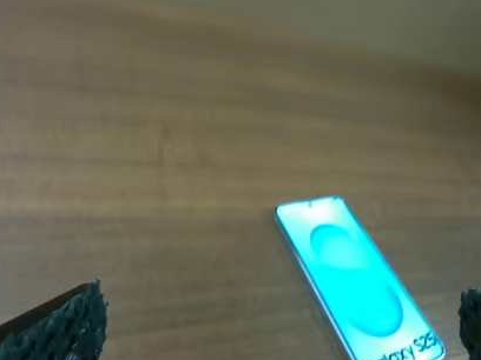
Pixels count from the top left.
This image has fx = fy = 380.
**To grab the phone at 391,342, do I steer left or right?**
right

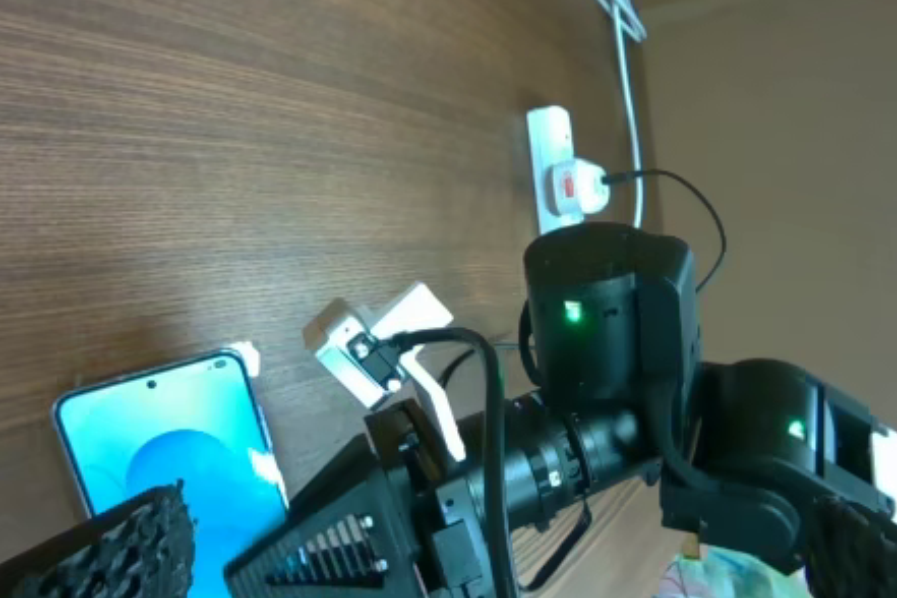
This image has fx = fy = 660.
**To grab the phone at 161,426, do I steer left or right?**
left

